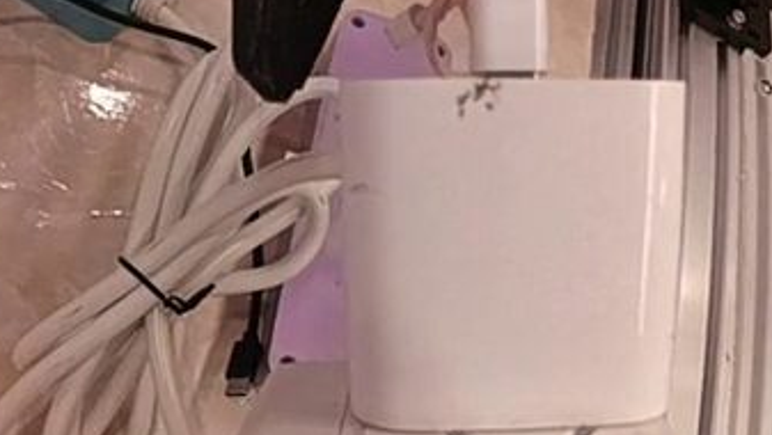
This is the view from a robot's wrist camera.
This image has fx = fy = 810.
<question>With pixel columns counted from the left edge, is the centre column minus the white plug adapter's column negative or positive?</question>
<answer>Negative.</answer>
<question>If a hook dragged the white plug adapter horizontally until it reached the nearer side edge of the picture, would it move left or right?</question>
<answer>Right.</answer>
